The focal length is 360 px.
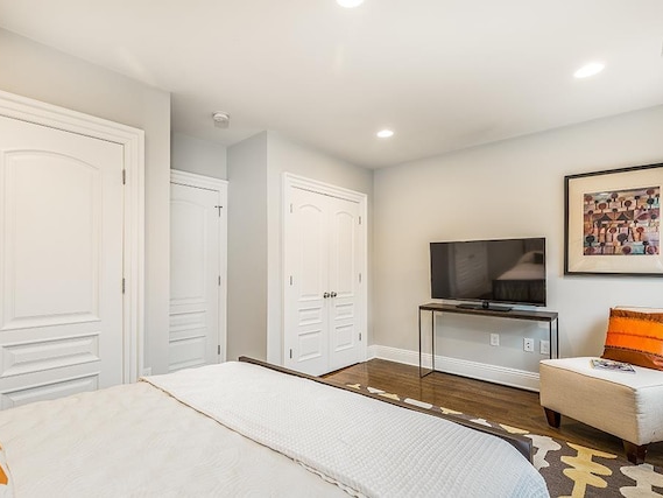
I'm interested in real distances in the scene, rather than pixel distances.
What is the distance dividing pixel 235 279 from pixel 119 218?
1.51 meters

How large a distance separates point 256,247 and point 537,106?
271 centimetres

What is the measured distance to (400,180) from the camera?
15.3ft

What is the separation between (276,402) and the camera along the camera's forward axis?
1407 millimetres

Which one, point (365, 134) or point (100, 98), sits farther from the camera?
point (365, 134)

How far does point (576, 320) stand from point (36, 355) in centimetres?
416

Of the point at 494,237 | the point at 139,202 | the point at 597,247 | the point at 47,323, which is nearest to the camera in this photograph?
the point at 47,323

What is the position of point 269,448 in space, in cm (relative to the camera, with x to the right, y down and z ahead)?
(-19, 59, 108)

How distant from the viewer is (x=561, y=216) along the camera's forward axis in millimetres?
3521

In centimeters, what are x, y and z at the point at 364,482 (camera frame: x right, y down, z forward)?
(8, 57, 89)

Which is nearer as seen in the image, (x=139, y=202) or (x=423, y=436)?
(x=423, y=436)

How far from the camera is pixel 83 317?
2.17 metres

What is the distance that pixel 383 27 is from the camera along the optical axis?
2.00 m

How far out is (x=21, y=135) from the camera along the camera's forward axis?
195 cm

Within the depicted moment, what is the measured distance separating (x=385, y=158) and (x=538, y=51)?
2.23 meters

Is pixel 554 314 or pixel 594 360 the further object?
pixel 554 314

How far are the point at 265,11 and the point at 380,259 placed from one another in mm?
3427

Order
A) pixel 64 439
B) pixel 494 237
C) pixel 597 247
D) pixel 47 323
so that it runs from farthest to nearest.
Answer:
pixel 494 237 > pixel 597 247 > pixel 47 323 > pixel 64 439

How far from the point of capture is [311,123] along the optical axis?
330 centimetres

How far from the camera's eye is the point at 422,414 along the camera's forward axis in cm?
136

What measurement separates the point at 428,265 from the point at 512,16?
282cm

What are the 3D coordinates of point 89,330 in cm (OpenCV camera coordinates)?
(-150, 50, 218)

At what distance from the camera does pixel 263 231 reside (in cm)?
345
